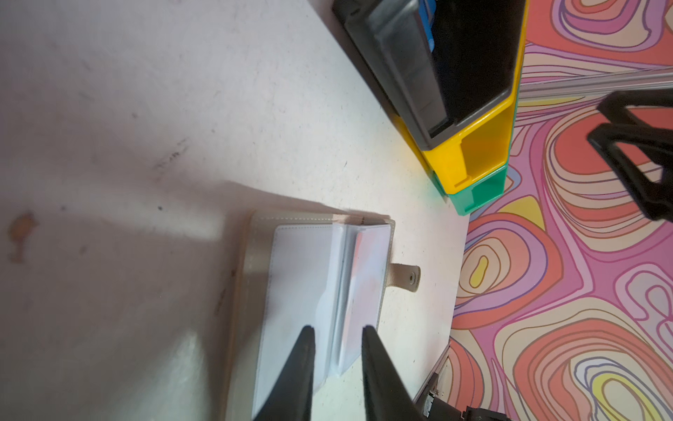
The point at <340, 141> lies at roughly 140mm from the camera.
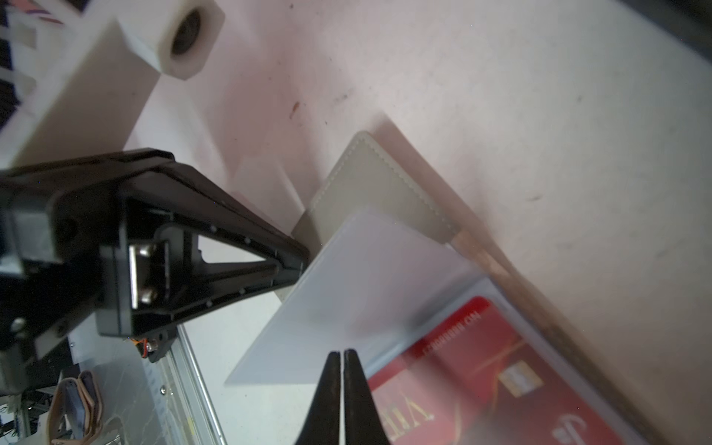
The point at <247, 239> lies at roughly 115mm from the camera.
